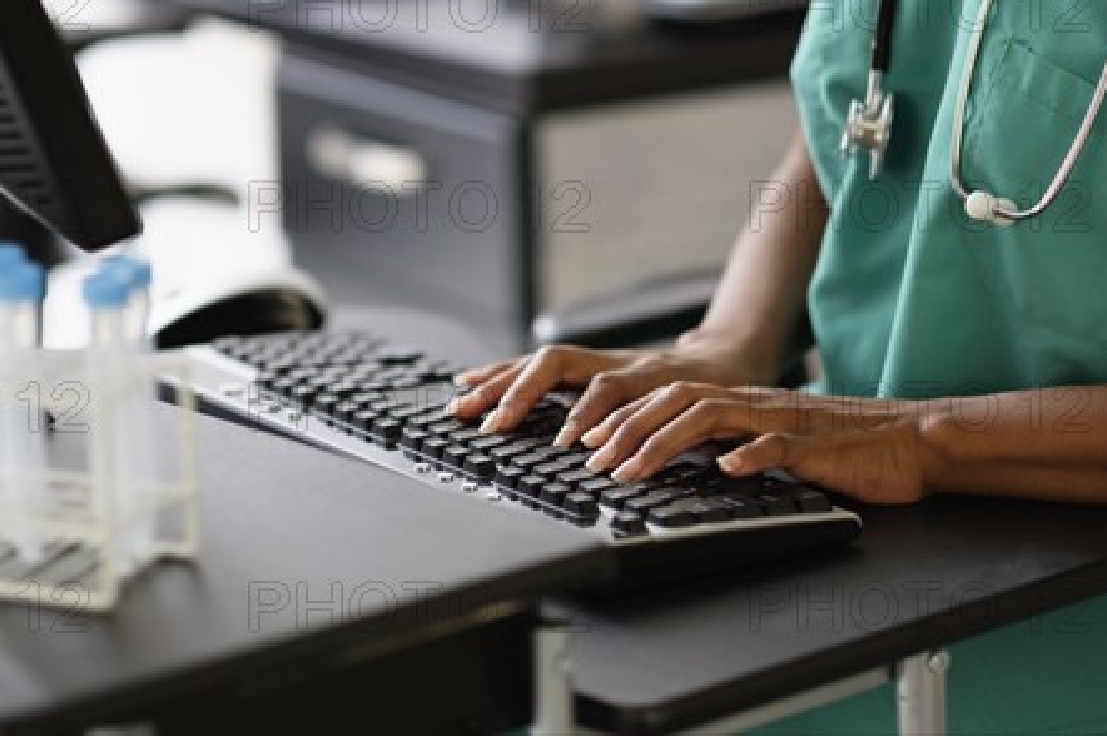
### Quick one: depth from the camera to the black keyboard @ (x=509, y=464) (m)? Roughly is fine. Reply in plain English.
Relative to the camera, the black keyboard @ (x=509, y=464) sits at a depth of 1.80 m.

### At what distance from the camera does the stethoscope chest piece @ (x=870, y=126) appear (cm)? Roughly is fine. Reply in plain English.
The stethoscope chest piece @ (x=870, y=126) sits 201 cm from the camera.

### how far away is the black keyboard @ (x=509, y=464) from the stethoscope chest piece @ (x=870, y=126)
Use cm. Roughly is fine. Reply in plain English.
From the stethoscope chest piece @ (x=870, y=126) to the black keyboard @ (x=509, y=464) it is 34 cm.

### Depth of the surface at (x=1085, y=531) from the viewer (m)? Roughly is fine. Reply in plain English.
In camera coordinates, the surface at (x=1085, y=531) has a depth of 1.80 m.

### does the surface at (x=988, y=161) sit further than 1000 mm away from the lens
Yes

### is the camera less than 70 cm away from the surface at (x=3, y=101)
No

